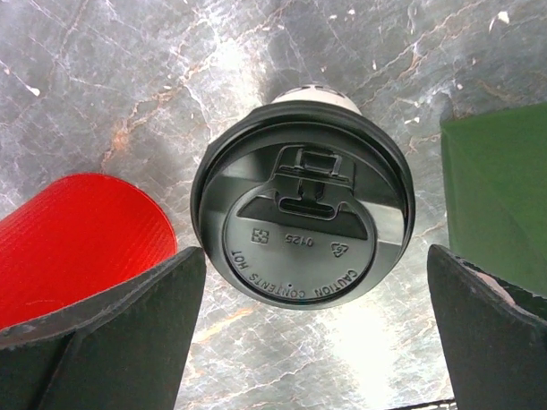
Query: What's the straight distance from the point at (319,153) over to the point at (164,7) (inches)?
Result: The estimated distance from the point at (164,7) to the point at (319,153) is 6.2 inches.
Query: Of the point at (474,227) and the point at (164,7), which lies nearer to the camera?
Result: Of the point at (474,227) and the point at (164,7), the shallower in depth is the point at (474,227).
Query: Which has the larger depth value, the point at (420,235) or the point at (319,153)?
Result: Between the point at (420,235) and the point at (319,153), the object deeper in the scene is the point at (420,235).
Query: what is distance of the point at (456,387) to the camera
[inches]
Result: The distance between the lens and the point at (456,387) is 4.4 inches.
Query: Is the point at (139,270) or is the point at (31,399) the farther one from the camera?
Result: Between the point at (139,270) and the point at (31,399), the object deeper in the scene is the point at (139,270).
